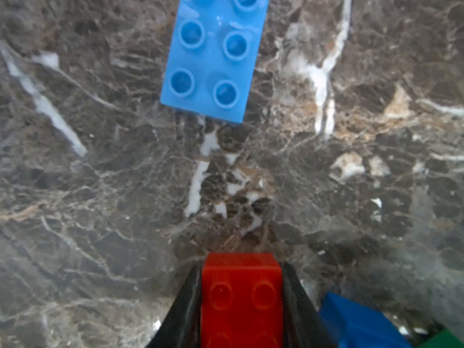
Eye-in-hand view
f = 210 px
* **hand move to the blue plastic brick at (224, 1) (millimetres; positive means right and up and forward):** (-5, +99, +28)
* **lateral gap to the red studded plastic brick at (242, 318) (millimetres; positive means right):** +2
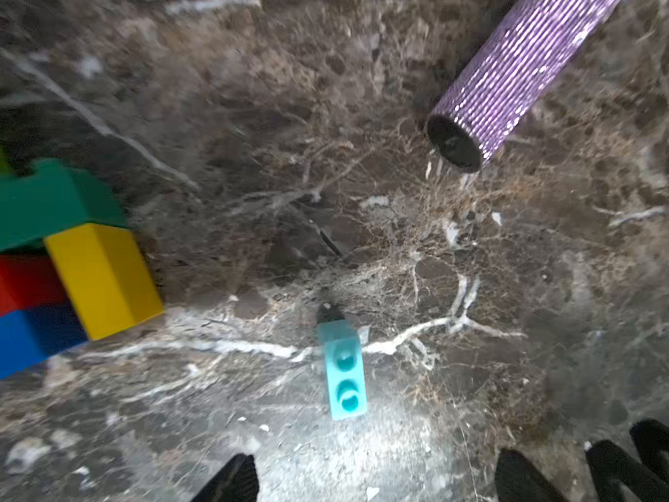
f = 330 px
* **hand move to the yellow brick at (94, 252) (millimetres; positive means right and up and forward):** (-101, +43, +48)
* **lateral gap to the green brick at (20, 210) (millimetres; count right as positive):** -122
